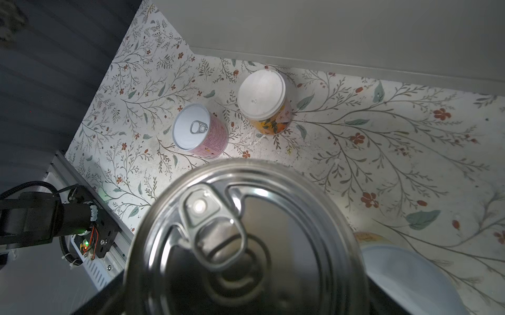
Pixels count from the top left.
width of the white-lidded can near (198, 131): 9 cm.
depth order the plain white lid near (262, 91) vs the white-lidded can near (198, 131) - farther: The white-lidded can.
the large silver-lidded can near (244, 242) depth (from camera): 7 cm.
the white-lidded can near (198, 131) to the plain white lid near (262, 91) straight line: 11 cm.
